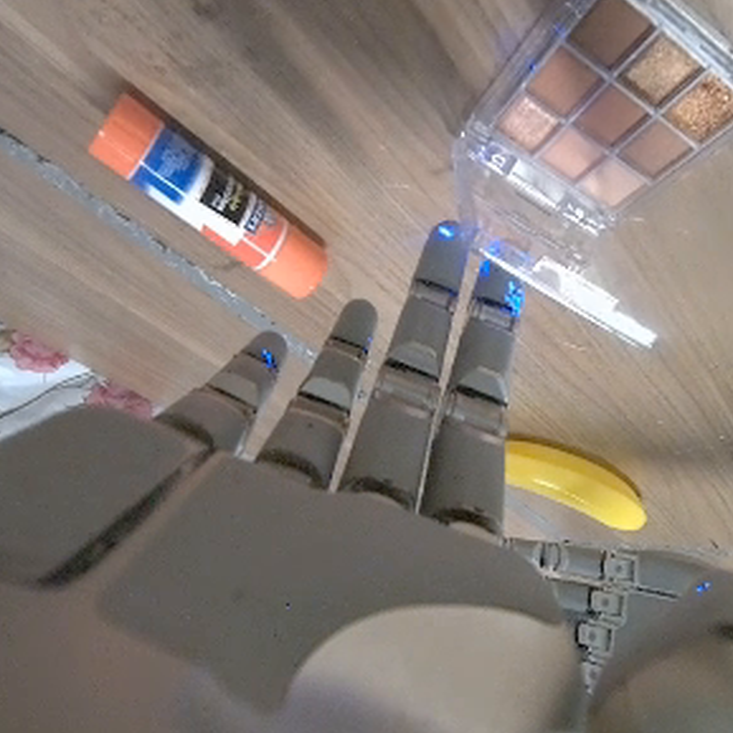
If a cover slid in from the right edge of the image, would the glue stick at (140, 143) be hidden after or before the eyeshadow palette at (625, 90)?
after
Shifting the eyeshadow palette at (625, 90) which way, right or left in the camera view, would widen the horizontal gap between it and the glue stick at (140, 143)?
right
